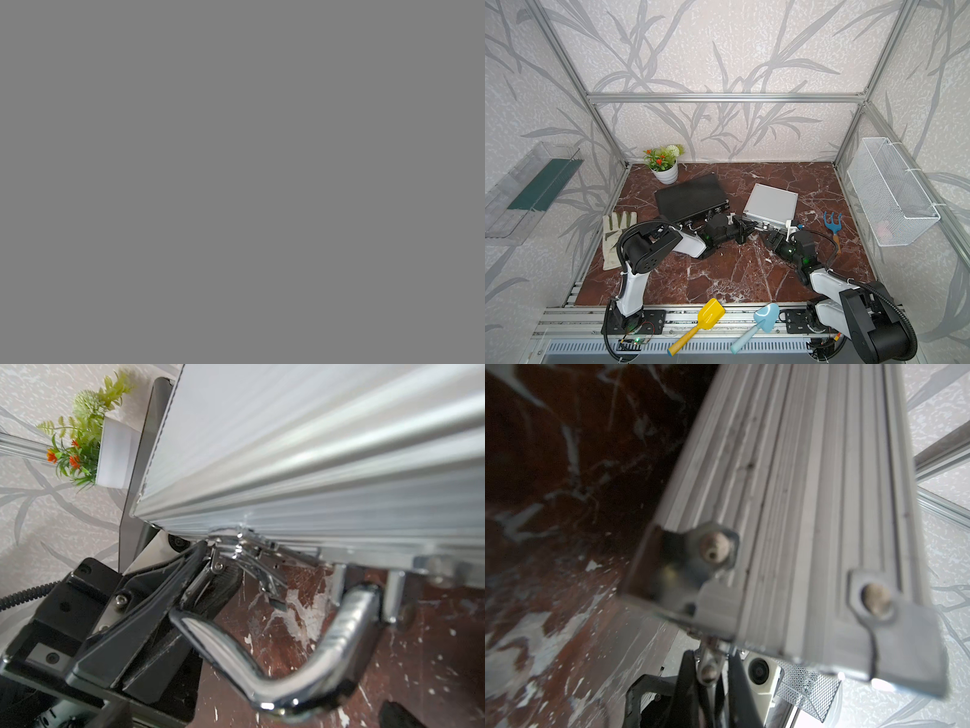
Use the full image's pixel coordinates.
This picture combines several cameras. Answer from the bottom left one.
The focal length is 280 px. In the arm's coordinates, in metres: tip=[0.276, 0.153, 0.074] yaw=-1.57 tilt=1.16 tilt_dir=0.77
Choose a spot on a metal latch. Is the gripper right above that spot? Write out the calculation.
Metal latch: at (217, 563)
Spot straight below the gripper: (376, 692)
Error right in the picture: about -0.028 m
Error up in the picture: about 0.055 m
Picture right, in the arm's axes = (cos(yaw), sin(yaw)) = (cos(-1.57), sin(-1.57)) = (0.001, -1.000)
Picture up, in the arm's axes = (-sin(yaw), cos(yaw)) = (1.000, 0.001)
Move = error right * picture right + error up * picture up = -0.028 * (0.001, -1.000) + 0.055 * (1.000, 0.001) = (0.055, 0.028) m
Target = tip + move = (0.276, 0.153) + (0.055, 0.028) = (0.331, 0.181) m
Distance to move = sqrt(0.055^2 + 0.028^2) = 0.062 m
Lined up (within 0.02 m)? 0.062 >= 0.02, so no
